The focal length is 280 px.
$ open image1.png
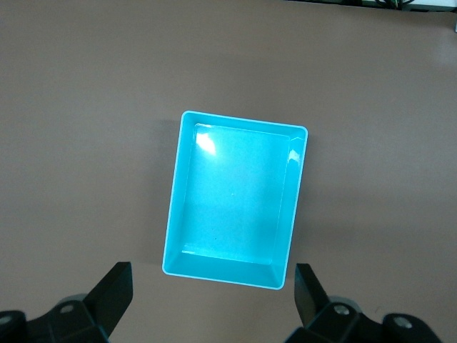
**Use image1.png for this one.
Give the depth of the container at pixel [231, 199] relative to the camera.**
Around 634 millimeters.

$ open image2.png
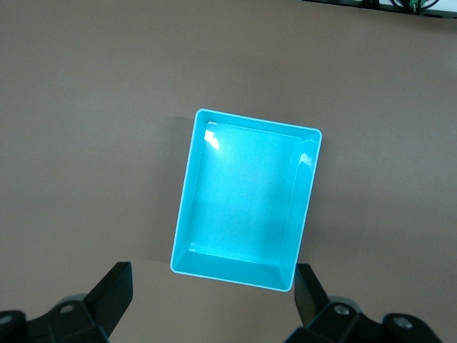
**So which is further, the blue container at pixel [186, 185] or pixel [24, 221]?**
Pixel [24, 221].

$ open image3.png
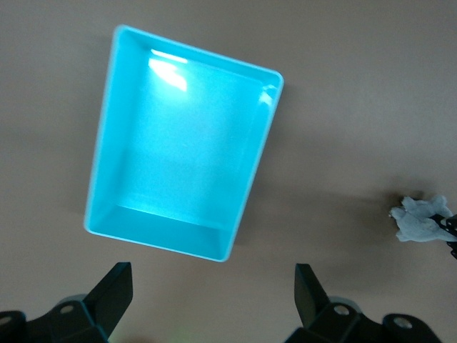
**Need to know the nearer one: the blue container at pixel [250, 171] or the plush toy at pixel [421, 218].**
The blue container.

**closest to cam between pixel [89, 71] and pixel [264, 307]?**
Pixel [89, 71].

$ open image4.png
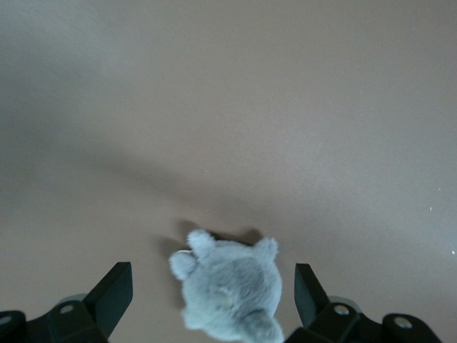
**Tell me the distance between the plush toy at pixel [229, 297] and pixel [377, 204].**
Around 194 millimeters.

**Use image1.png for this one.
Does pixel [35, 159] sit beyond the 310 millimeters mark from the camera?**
Yep.

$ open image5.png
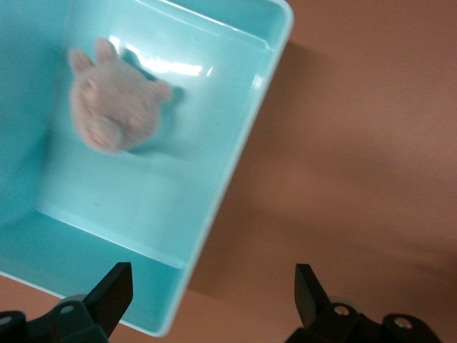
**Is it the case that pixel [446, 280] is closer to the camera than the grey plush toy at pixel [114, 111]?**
Nope.

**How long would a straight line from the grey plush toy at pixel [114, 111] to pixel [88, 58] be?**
Around 77 millimeters.

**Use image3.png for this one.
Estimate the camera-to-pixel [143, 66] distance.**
Around 478 millimeters.

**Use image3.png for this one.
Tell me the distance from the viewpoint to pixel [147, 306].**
Around 616 millimeters.

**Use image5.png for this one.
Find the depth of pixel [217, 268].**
Around 365 millimeters.

